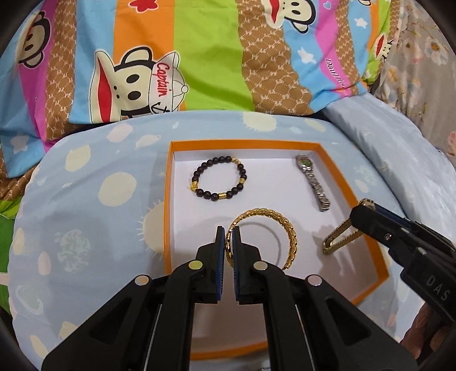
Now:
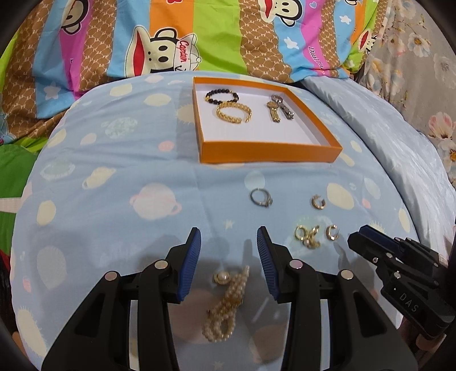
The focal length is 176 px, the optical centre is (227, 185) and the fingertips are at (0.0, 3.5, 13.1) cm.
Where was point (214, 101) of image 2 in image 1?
[205, 194]
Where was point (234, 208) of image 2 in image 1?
out of view
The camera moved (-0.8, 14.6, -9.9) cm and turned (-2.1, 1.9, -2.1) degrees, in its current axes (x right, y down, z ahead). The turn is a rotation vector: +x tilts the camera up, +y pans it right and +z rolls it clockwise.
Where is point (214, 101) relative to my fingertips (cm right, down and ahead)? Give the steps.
In image 1: (205, 194)
Lens distortion: too large to triangulate
Estimated depth ≈ 27.7 cm
Right of the camera ≈ -2.3 cm
Down from the camera ≈ -14.4 cm
From the fingertips = (right, down, depth) - fingertips = (-2.3, -14.4, 27.7) - (0.0, 3.5, 13.1) = (-2.3, -17.9, 14.6) cm
Between the fingers? no
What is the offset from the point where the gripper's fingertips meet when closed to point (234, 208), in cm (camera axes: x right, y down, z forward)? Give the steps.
In image 1: out of view, so can't triangulate
Estimated depth ≈ 16.9 cm
Right of the camera = (x - centre x) * depth / focal length = (234 - 227) * 16.9 / 176 = 0.7 cm
Down from the camera = (y - centre y) * depth / focal length = (208 - 185) * 16.9 / 176 = 2.2 cm
From the fingertips = (right, down, depth) - fingertips = (0.7, 2.2, 16.9) - (0.0, 3.5, 13.1) = (0.7, -1.3, 3.8) cm
Between the fingers? no
